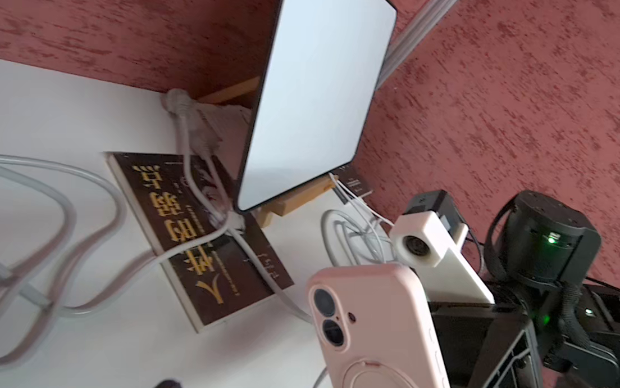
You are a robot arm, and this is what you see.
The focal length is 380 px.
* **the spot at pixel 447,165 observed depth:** 79.8 centimeters
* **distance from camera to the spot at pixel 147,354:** 35.4 centimeters
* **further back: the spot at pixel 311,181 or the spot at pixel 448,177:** The spot at pixel 448,177
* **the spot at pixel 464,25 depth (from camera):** 75.9 centimeters
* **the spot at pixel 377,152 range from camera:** 90.0 centimeters
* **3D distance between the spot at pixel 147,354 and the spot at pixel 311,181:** 33.5 centimeters
